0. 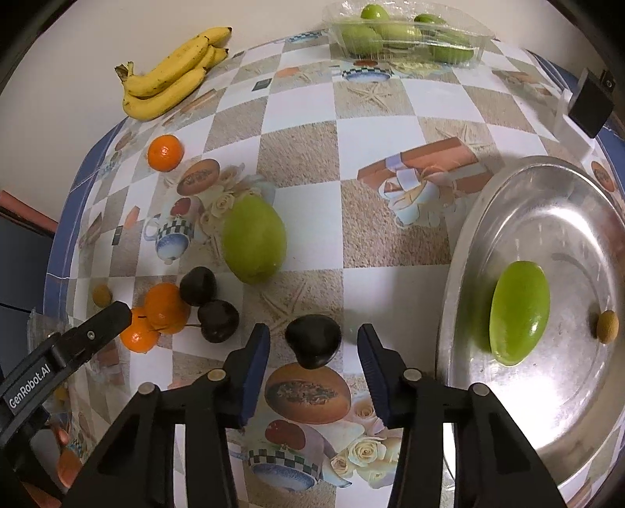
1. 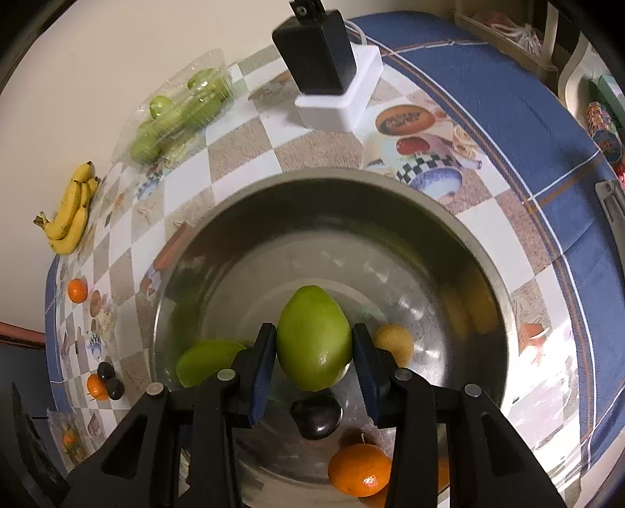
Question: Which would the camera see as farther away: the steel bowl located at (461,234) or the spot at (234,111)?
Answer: the spot at (234,111)

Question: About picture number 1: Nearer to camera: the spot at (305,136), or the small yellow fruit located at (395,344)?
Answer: the small yellow fruit located at (395,344)

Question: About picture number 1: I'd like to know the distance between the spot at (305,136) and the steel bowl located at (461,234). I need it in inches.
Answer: 5.9 in

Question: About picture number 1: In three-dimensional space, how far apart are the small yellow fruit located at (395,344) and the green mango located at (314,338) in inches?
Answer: 1.7 in

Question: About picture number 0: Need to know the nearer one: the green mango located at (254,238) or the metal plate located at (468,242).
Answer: the metal plate

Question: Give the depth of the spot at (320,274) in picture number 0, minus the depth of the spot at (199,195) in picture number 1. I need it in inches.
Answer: -2.4 in

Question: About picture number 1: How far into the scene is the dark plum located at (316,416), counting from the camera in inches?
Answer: 4.4 in

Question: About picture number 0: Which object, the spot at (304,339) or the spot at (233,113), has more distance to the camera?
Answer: the spot at (233,113)

